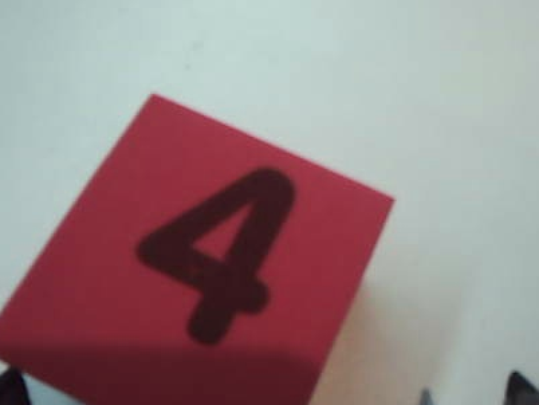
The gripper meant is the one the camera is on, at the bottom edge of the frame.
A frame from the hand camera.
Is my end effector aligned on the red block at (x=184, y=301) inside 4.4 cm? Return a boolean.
True
